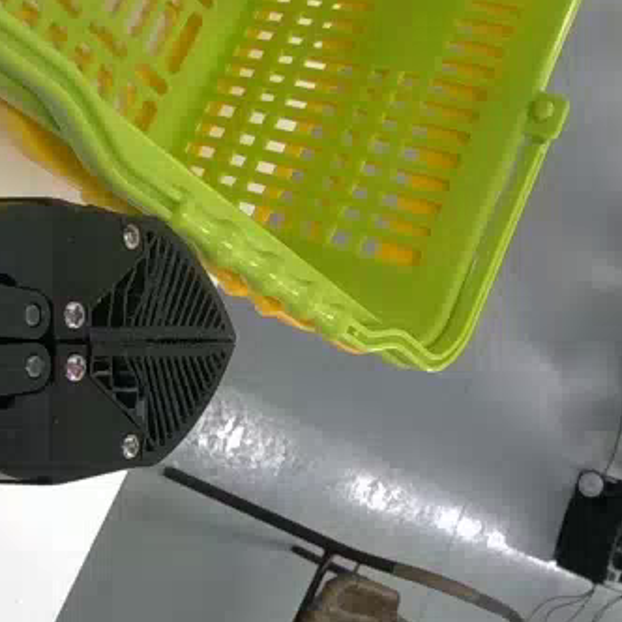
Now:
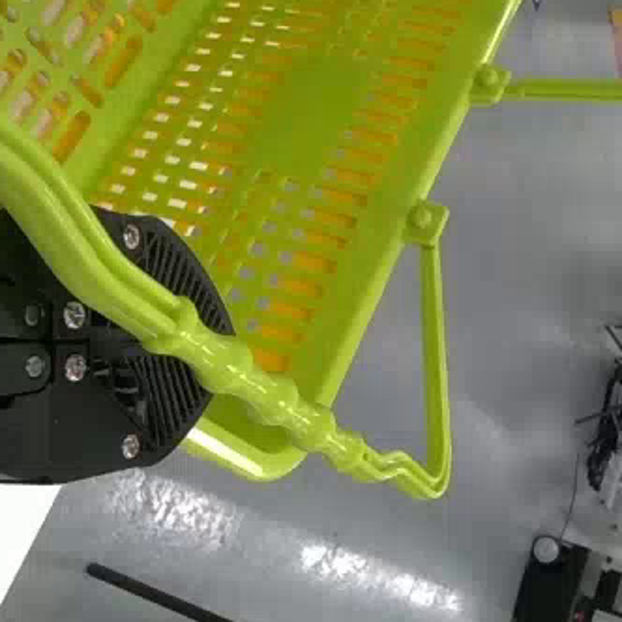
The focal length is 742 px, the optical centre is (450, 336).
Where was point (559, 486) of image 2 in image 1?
[605, 426]
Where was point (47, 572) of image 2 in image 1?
[134, 474]
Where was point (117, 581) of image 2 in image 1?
[191, 484]
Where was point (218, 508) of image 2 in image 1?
[282, 424]
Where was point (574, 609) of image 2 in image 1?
[616, 543]
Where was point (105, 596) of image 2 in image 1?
[181, 499]
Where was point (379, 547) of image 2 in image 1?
[431, 474]
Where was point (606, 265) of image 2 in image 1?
out of view
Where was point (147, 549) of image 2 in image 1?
[217, 458]
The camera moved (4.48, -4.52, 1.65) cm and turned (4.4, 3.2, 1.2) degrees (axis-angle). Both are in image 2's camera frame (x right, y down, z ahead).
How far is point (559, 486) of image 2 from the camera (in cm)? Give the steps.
Match in image 1: (605, 426)
Lens distortion: small
Without the rotation = (605, 426) rotated by (-4.4, -3.2, -1.2) degrees = (566, 480)
Shift in x = 566 - 559 = 7 px, too small to triangulate
Depth by eye ≈ 446.0 cm
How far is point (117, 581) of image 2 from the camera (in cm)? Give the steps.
Match in image 1: (191, 484)
Lens distortion: small
Without the rotation = (191, 484) rotated by (-4.4, -3.2, -1.2) degrees = (142, 554)
Shift in y = 554 - 581 = -27 px
Pixels from centre = 554 - 336 = 218 px
Depth = (focal length × move down - pixels from centre × move ahead) / shift = (742 × (-4.52) - 218 × 1.65) / (-27) = (-3353.84 - 359.7) / (-27) = -3713.54 / (-27) = 137.5 cm
